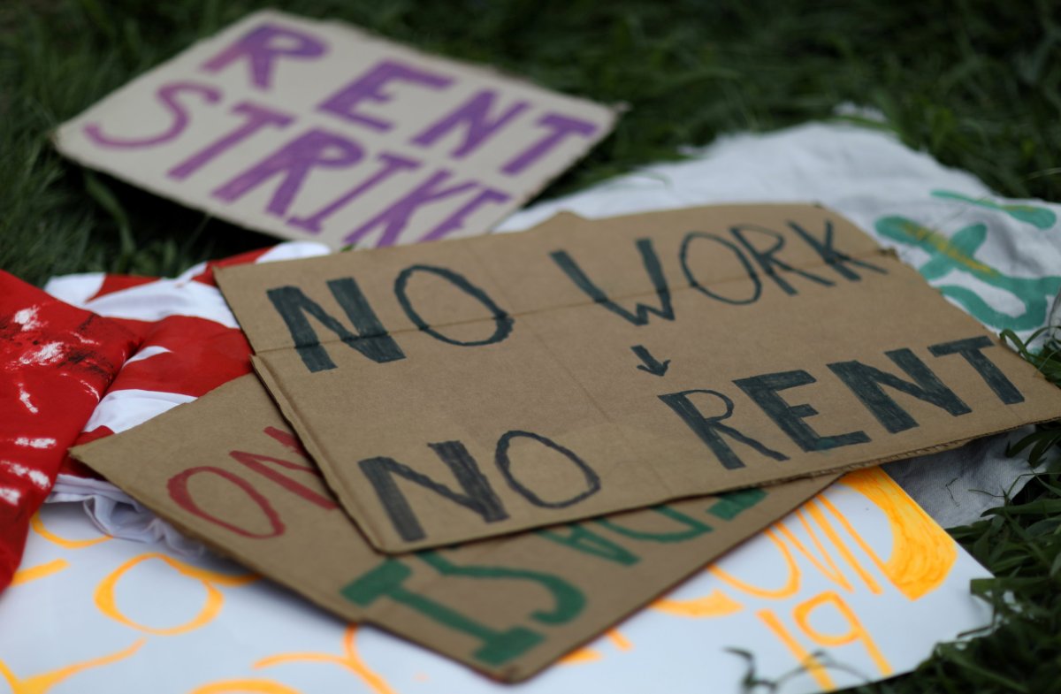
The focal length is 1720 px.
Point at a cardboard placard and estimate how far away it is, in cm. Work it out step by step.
Location: (416, 593)
Opposite edges: (76, 455), (750, 535)
Size in the image = √((750 − 76)² + (535 − 455)²) = 679 px
Physical size ≈ 50.0 cm
Depth = focal length × physical size / size in the image = 1720 × 50.0 / 679 = 126.7 cm
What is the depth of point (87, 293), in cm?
156.9
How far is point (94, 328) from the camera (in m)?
1.443
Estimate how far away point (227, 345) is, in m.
1.441
